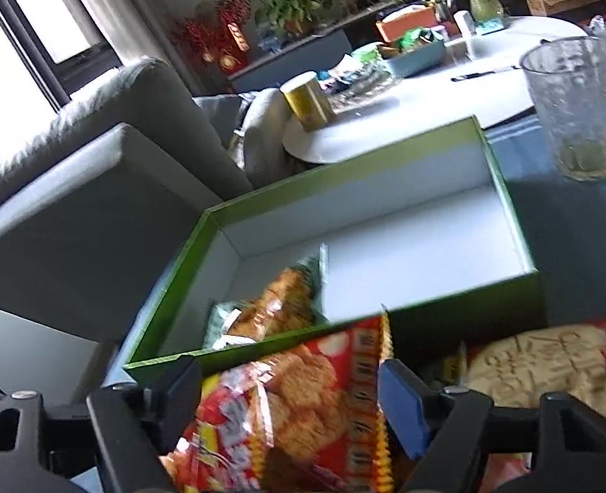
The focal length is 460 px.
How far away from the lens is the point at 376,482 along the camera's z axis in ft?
0.52

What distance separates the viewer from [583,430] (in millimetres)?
69

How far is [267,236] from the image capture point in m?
0.41

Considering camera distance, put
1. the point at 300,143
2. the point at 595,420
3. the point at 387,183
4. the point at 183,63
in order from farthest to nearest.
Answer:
the point at 183,63 → the point at 300,143 → the point at 387,183 → the point at 595,420

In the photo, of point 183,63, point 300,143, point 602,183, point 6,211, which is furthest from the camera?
point 183,63

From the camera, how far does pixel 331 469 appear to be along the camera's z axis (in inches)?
6.49

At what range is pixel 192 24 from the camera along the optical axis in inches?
80.63

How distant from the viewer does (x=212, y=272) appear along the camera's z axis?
0.40 meters

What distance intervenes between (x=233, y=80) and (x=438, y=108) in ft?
5.33

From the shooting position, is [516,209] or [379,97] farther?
[379,97]

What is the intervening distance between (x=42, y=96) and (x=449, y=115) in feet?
5.11

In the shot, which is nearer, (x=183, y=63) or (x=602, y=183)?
(x=602, y=183)

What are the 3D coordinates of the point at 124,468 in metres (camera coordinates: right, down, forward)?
(-0.027, 0.034, 0.061)

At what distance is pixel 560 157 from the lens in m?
0.30

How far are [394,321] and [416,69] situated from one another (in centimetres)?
83.3

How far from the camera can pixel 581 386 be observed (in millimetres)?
141

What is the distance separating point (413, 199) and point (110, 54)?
6.672ft

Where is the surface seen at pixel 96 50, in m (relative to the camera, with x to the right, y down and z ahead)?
(-0.925, -0.888, 1.813)

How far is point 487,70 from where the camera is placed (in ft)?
2.54

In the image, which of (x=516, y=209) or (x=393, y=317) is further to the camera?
(x=516, y=209)

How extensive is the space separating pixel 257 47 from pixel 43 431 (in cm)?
230.4

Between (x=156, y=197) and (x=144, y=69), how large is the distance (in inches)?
7.05

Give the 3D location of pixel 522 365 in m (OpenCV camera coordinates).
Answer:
(0.090, 0.048, 0.169)
